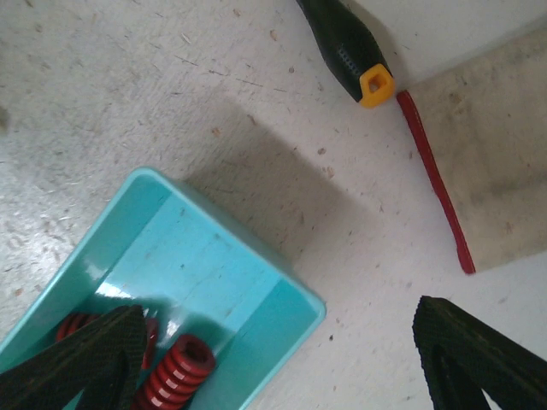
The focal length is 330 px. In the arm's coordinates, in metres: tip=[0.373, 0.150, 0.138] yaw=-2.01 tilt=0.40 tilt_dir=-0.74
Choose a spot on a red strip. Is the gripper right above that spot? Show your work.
Red strip: pixel (435, 184)
Going straight down, the gripper lands at: (261, 267)
Offset right in the image ≈ 0.120 m
Offset up in the image ≈ 0.034 m
Image right, in the arm's axes = (cos(yaw), sin(yaw)) = (cos(-2.01), sin(-2.01)) = (-0.425, -0.905)
Image up, in the arm's axes = (-sin(yaw), cos(yaw)) = (0.905, -0.425)
Move = offset right × image right + offset up × image up = 0.120 × (-0.425, -0.905) + 0.034 × (0.905, -0.425) = (-0.020, -0.123) m
Goal = tip + move = (0.373, 0.150) + (-0.020, -0.123) = (0.353, 0.027) m
Distance to move = √((-0.020)² + (-0.123)²) = 0.125 m
Lined up (within 0.02 m)? 0.125 ≥ 0.02, so no
